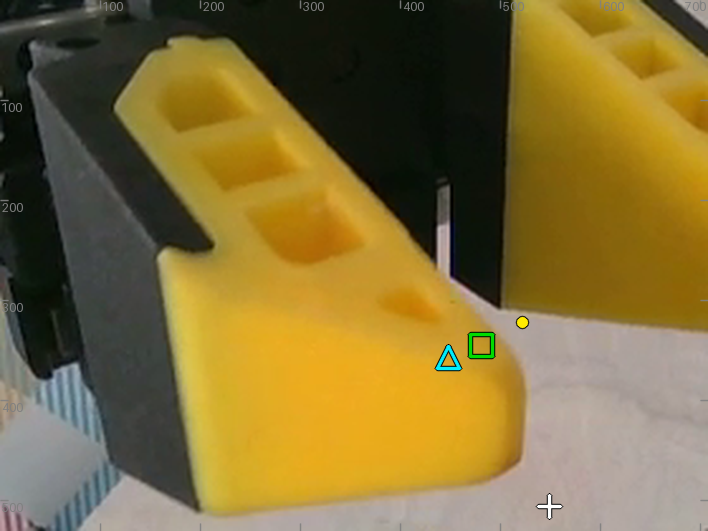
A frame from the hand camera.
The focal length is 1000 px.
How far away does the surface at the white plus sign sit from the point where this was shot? 486 mm.
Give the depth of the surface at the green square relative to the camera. 97 mm.
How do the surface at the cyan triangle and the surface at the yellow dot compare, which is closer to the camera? The surface at the cyan triangle.
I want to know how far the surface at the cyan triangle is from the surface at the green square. 4 mm.
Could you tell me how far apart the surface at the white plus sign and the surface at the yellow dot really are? 130 mm.
